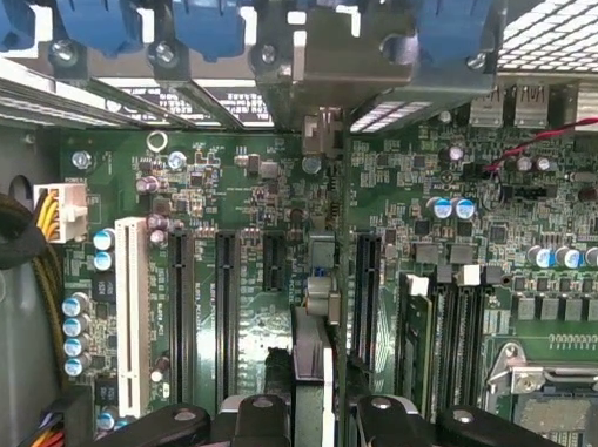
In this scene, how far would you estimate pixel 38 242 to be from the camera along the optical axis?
6.44 inches

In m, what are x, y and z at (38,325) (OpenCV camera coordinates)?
(-0.113, 0.044, 0.197)

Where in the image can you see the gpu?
[313,370]

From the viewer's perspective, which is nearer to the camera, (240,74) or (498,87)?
(240,74)

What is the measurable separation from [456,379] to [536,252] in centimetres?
6.7

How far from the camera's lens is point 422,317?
7.16 inches

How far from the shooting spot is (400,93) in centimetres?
9.6

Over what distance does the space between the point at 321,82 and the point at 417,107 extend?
0.033m

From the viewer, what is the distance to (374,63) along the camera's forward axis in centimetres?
8.9

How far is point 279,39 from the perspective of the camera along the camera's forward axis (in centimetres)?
9.0

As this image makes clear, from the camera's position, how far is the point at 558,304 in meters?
0.204

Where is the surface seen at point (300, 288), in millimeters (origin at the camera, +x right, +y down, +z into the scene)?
(0, 29, 207)

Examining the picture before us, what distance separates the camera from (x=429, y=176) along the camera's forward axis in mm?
202

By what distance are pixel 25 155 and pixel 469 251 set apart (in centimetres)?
19.1

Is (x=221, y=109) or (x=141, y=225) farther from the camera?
(x=141, y=225)

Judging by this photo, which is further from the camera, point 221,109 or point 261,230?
point 261,230

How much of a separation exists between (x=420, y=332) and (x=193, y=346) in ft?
0.326

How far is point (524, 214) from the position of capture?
204mm
